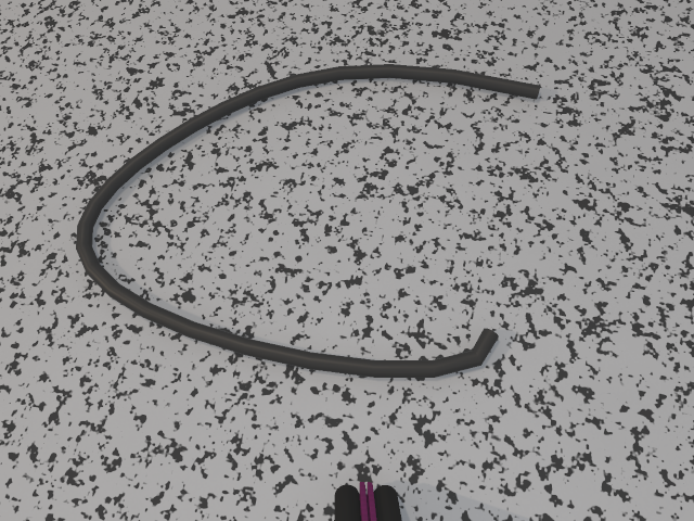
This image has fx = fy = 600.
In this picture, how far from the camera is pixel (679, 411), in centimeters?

Somewhere near 18.0 cm.

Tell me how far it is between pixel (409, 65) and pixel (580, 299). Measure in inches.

Roughly 4.4 in.

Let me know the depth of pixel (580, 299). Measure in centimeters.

Somewhere near 19.7 cm.

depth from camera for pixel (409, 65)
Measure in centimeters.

23.7 cm.

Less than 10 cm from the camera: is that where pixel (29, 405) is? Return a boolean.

False

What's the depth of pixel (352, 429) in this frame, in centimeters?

About 18.3 cm.

